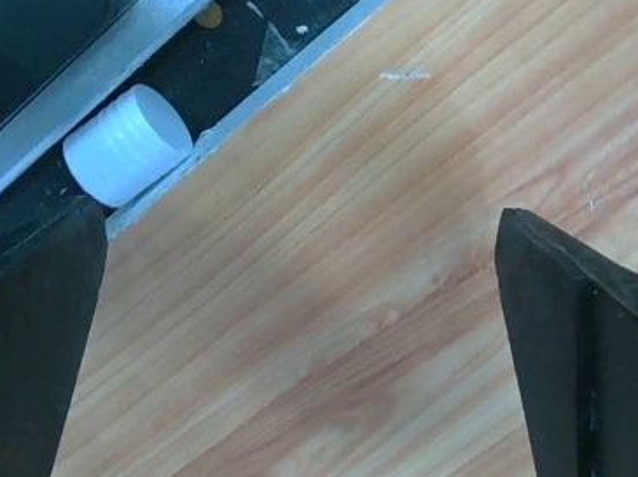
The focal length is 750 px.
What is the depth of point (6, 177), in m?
0.16
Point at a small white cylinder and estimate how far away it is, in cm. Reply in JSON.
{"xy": [124, 147], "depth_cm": 16.1}
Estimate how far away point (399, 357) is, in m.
0.18
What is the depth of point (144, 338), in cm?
17.5
